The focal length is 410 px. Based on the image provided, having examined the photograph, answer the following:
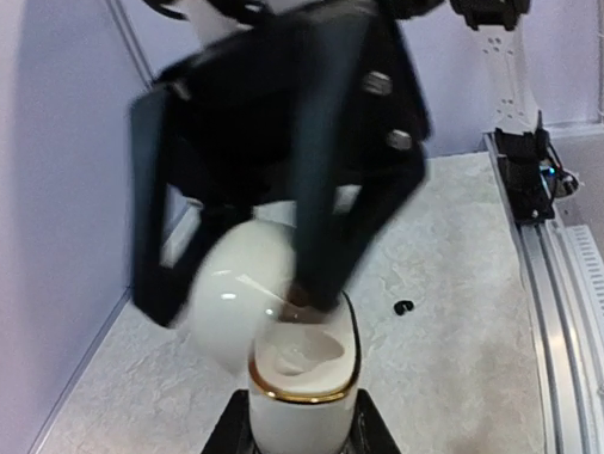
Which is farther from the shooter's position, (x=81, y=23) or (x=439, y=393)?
(x=81, y=23)

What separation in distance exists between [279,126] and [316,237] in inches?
2.83

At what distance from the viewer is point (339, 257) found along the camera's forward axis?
3.76 inches

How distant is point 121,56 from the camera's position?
0.83 m

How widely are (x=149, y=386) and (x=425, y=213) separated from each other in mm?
538

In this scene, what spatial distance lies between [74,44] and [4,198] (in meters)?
0.36

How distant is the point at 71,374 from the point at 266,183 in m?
0.69

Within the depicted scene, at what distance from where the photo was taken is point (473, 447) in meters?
0.36

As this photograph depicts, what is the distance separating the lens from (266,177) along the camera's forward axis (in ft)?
0.53

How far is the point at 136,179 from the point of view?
11.7 centimetres

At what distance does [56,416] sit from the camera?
55.4cm

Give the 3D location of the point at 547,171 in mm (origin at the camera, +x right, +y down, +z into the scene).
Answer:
(414, -87, 596)

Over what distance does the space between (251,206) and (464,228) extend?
0.54 meters

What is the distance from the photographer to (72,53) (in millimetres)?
690

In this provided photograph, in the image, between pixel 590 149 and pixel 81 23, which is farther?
pixel 81 23

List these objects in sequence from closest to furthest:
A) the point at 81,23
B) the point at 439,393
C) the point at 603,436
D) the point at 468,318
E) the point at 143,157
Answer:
the point at 143,157 → the point at 603,436 → the point at 439,393 → the point at 468,318 → the point at 81,23

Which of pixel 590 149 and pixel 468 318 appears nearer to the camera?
pixel 468 318

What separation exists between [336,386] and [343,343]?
0.01 meters

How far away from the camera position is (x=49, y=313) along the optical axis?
2.013 feet

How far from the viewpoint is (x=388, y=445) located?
73 mm

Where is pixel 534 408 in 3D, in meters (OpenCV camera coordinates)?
(0.254, 0.203, 0.369)

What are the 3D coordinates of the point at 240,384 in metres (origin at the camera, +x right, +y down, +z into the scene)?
(-0.084, 0.217, 0.530)

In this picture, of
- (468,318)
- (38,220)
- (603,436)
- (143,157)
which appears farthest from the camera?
(38,220)
